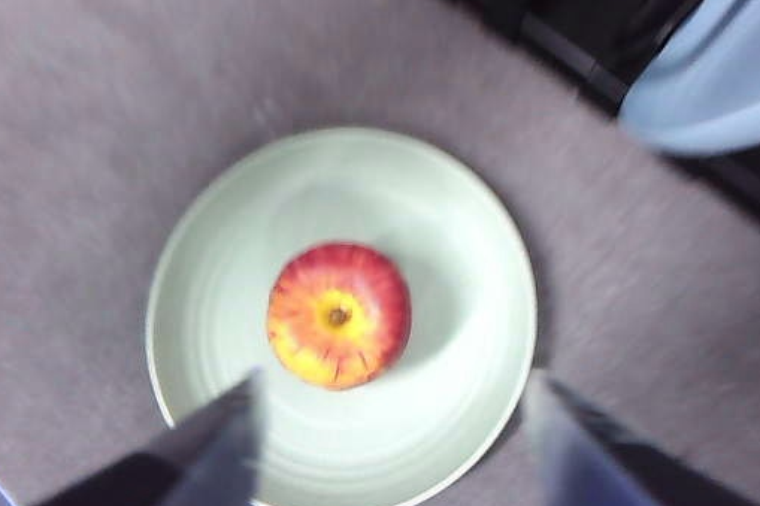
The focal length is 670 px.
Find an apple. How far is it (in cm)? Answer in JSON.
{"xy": [339, 303], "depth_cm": 29.7}
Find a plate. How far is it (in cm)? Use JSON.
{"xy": [363, 453], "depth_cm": 33.8}
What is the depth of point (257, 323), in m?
0.36
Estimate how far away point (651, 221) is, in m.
0.36
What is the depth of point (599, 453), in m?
0.10
